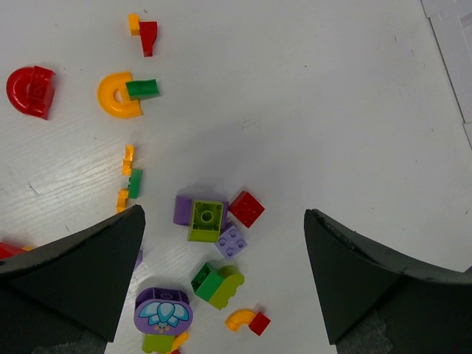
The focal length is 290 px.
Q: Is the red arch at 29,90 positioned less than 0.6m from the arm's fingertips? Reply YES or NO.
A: YES
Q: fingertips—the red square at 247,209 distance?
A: 0.198m
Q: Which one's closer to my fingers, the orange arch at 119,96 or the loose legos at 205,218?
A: the loose legos
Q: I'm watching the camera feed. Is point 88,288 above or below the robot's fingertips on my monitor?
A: below
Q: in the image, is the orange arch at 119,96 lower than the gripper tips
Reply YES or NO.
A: NO
